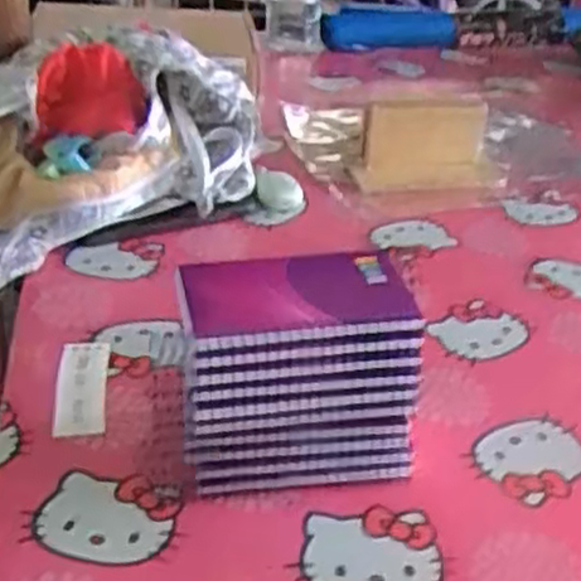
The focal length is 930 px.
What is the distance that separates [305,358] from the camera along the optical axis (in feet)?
1.70

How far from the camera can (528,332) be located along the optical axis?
722 millimetres

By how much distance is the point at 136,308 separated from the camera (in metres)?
0.76

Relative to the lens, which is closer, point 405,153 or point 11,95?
point 11,95

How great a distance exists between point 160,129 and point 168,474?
1.339ft

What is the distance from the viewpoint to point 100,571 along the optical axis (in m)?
0.51

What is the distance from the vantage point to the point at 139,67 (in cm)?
86.1

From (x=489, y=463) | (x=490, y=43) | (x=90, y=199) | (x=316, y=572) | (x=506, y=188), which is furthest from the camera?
(x=490, y=43)

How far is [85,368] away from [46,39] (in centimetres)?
36.4

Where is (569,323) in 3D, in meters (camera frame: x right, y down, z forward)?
(0.226, 0.026, 0.746)

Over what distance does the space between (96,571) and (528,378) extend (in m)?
0.34

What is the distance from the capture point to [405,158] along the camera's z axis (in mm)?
1002

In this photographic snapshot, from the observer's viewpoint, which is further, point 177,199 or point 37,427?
point 177,199

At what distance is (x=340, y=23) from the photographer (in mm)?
1426

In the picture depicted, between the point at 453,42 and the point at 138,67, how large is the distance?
764 mm

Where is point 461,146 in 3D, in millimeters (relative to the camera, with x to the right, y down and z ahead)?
(182, -153, 992)

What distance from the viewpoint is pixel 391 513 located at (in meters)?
0.55

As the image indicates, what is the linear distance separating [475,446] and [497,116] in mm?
673

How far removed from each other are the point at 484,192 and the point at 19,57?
1.531 feet

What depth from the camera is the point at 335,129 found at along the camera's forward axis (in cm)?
113.4

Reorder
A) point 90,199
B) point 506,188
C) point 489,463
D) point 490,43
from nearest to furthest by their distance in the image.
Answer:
1. point 489,463
2. point 90,199
3. point 506,188
4. point 490,43

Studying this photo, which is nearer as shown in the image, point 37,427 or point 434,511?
point 434,511

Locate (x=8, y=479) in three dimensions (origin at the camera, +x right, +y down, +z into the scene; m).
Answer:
(-0.172, 0.115, 0.574)
